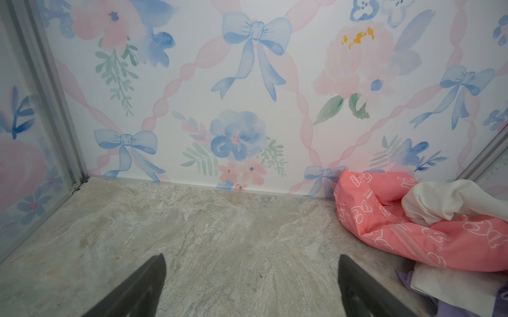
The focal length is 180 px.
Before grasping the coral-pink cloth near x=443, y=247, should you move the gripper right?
yes
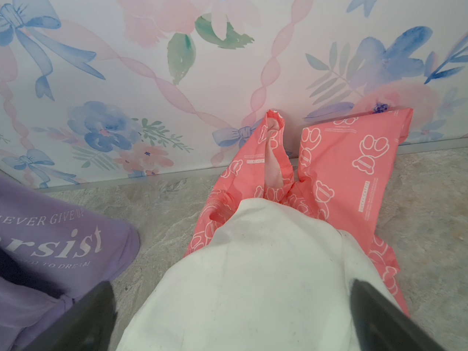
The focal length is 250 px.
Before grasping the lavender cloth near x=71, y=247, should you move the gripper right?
no
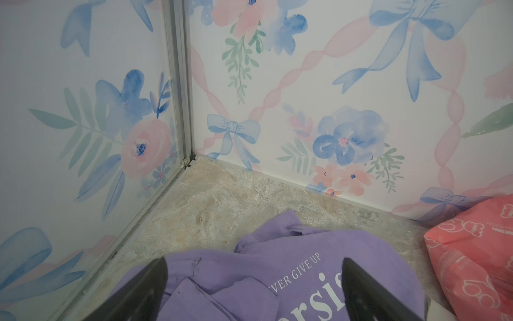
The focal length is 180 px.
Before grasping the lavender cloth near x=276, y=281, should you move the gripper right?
yes
